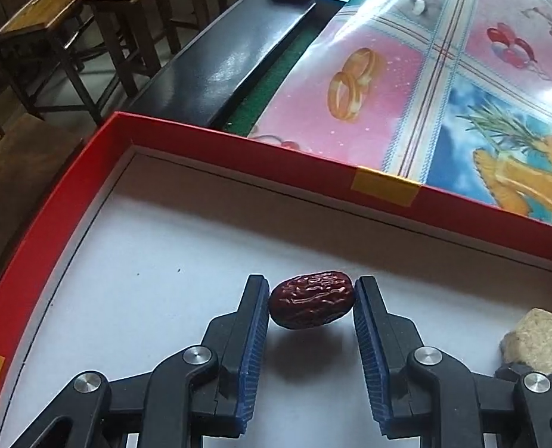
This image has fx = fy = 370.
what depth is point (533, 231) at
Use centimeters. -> I'd say 12.0 centimeters.
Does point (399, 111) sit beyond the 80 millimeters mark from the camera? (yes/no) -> yes
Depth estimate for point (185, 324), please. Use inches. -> Roughly 5.3 inches.
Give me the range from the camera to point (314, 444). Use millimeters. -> Around 110 millimeters.
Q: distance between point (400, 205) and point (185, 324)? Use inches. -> roughly 3.8 inches
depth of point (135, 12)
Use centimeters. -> Maybe 97.5 centimeters.
